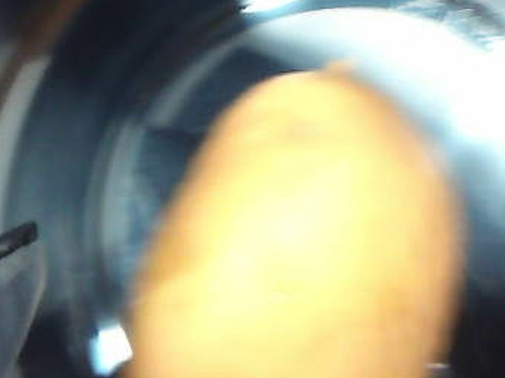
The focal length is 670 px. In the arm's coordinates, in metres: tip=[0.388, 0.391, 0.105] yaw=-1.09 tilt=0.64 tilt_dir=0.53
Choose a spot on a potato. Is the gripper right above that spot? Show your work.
Potato: pixel (297, 277)
Going straight down, the gripper lands at: (278, 241)
Offset right in the picture ≈ 0.004 m
Offset up in the picture ≈ -0.008 m
Picture right, in the arm's axes = (cos(yaw), sin(yaw)) = (cos(-1.09), sin(-1.09)) = (0.462, -0.887)
Picture up, in the arm's axes = (-sin(yaw), cos(yaw)) = (0.887, 0.462)
Move = offset right · picture right + offset up · picture up = 0.004 · (0.462, -0.887) + (-0.008) · (0.887, 0.462) = (-0.005, -0.007) m
Target = tip + move = (0.388, 0.391) + (-0.005, -0.007) = (0.383, 0.384) m
Distance to move = √((-0.005)² + (-0.007)²) = 0.009 m
Lined up (within 0.02 m)? 0.009 < 0.02, so yes
